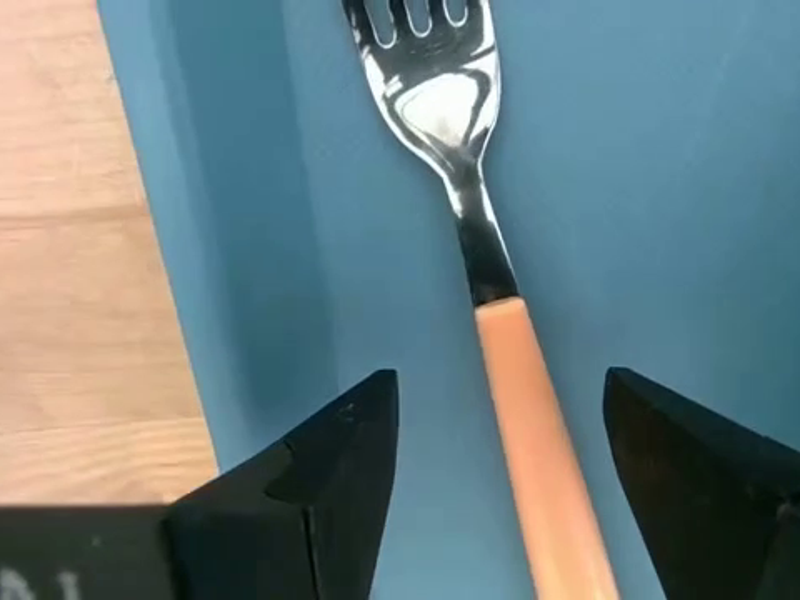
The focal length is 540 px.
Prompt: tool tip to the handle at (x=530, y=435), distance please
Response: approximately 1 centimetre

